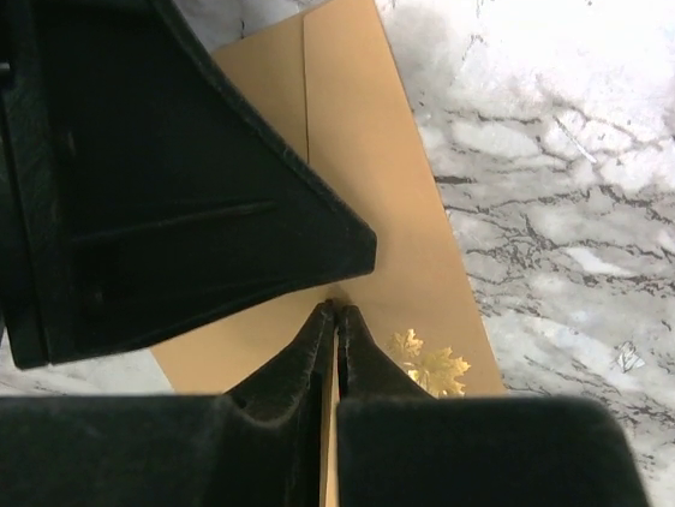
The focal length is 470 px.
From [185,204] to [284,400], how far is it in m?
0.047

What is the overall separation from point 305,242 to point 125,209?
0.043 metres

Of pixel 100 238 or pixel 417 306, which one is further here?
pixel 417 306

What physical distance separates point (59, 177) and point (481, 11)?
4.08 inches

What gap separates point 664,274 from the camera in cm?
13.7

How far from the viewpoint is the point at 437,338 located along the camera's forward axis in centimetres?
15.3

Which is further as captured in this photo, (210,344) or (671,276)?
(210,344)

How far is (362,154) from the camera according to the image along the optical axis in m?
0.134

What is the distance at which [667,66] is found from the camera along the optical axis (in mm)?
117

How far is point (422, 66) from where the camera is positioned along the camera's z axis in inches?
4.89

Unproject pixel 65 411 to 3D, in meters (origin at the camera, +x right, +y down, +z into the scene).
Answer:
(-0.020, 0.011, 0.035)

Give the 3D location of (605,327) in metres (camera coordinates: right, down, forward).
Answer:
(0.086, 0.024, 0.146)

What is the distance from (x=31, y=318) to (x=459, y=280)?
0.110 metres

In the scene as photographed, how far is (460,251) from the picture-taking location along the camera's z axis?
0.465 feet

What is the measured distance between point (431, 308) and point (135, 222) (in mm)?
92

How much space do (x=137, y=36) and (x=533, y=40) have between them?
0.309 ft

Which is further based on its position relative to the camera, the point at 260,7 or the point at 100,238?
the point at 260,7

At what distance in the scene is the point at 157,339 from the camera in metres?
0.098

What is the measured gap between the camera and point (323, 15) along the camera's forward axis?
122 mm

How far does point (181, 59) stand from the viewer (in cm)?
9.0

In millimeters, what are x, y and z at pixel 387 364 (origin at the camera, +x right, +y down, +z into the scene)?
(10, 22, 95)

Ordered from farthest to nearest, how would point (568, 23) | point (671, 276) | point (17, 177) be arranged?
point (671, 276) > point (568, 23) > point (17, 177)

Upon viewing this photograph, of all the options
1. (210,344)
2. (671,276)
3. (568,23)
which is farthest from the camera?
(210,344)
